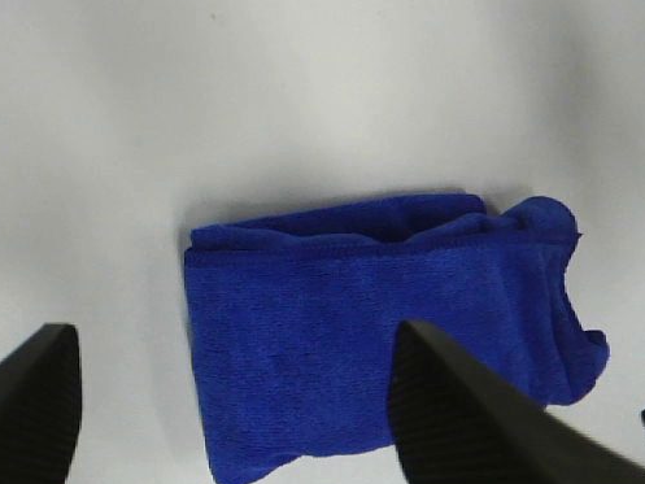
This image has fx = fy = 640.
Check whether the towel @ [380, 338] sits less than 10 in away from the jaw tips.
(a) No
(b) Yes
(b)
